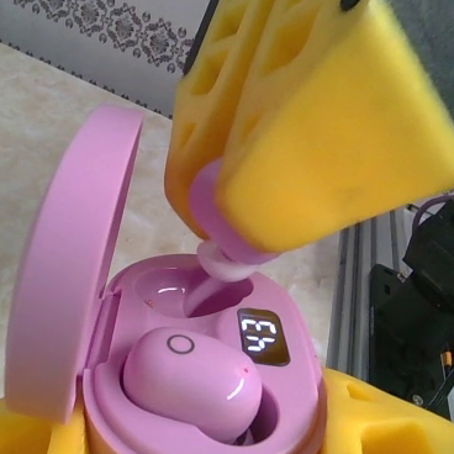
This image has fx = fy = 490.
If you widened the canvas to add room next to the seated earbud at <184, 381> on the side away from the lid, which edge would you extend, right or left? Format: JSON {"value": "right"}
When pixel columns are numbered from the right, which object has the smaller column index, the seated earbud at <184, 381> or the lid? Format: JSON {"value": "the seated earbud"}
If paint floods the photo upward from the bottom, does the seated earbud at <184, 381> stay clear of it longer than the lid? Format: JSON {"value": "no"}
